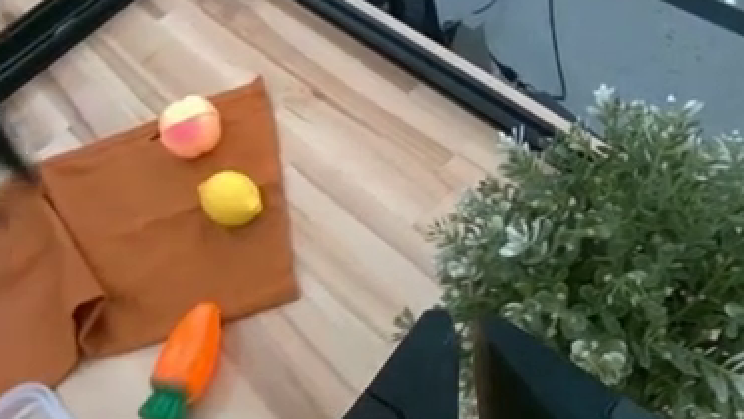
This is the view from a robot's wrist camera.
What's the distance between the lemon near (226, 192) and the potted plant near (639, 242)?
About 0.344 m.
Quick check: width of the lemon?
Approximately 0.043 m.
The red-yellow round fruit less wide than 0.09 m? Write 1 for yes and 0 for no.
1
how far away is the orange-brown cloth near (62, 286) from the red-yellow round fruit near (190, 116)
I get 0.170 m.
